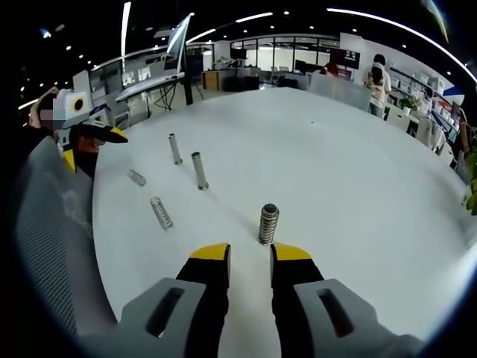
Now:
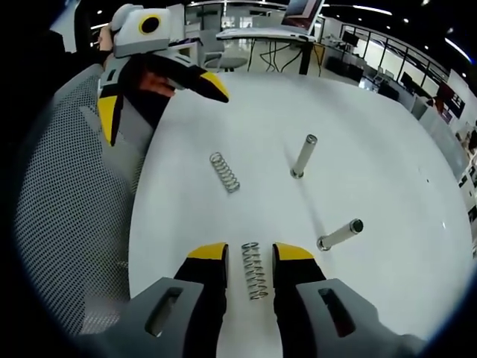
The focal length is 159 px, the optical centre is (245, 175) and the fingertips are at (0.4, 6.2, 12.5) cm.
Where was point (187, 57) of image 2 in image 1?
[101, 121]
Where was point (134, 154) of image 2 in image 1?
[83, 204]
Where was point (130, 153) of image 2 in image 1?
[80, 202]
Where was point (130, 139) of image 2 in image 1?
[80, 188]
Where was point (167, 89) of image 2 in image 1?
[93, 147]
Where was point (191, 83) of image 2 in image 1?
[108, 136]
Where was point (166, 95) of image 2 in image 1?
[94, 151]
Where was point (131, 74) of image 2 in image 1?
[73, 140]
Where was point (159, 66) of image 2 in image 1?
[87, 131]
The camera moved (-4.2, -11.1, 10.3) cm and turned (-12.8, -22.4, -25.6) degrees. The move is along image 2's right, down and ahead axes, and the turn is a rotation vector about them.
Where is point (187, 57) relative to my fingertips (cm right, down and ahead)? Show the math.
In image 1: (101, 121)
Lens distortion: too large to triangulate
Depth ≈ 16.2 cm
Right of the camera ≈ -7.9 cm
Down from the camera ≈ -16.1 cm
Offset = (right, down, depth) - fingertips = (-7.9, -16.1, 16.2) - (0.4, 6.2, 12.5) = (-8.3, -22.3, 3.7) cm
Between the fingers? no
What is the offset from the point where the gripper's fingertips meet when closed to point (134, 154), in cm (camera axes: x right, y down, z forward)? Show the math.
In image 1: (83, 204)
Lens distortion: too large to triangulate
Depth ≈ 19.1 cm
Right of the camera ≈ -16.3 cm
Down from the camera ≈ -3.0 cm
Offset = (right, down, depth) - fingertips = (-16.3, -3.0, 19.1) - (0.4, 6.2, 12.5) = (-16.7, -9.2, 6.6) cm
Between the fingers? no
